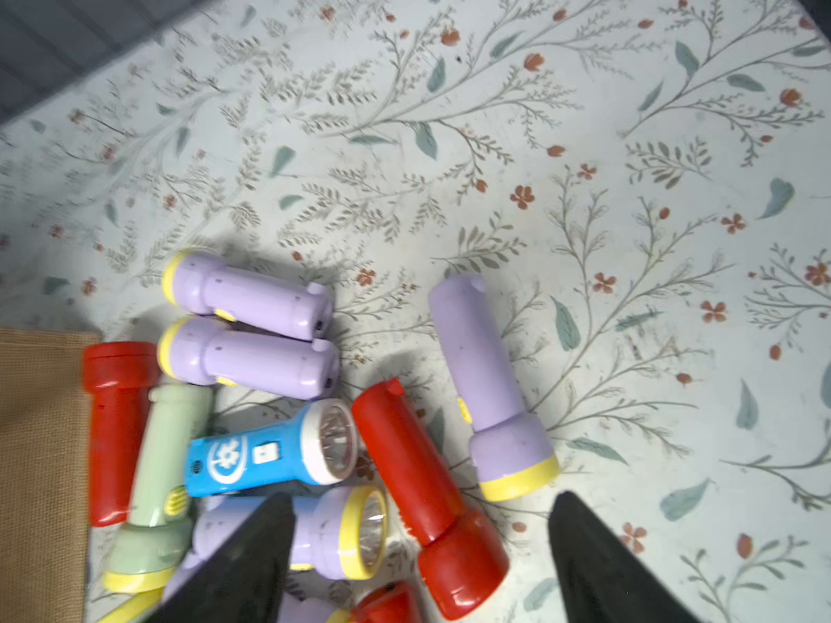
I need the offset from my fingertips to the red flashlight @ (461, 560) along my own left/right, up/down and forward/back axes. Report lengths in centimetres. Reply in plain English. About 1.7 cm to the right, 10.7 cm down and 5.0 cm forward.
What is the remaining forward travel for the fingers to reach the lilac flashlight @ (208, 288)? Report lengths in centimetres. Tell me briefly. 17.3 cm along the approach axis.
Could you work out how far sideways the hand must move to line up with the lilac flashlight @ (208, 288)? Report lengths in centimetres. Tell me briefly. 16.1 cm to the left, approximately.
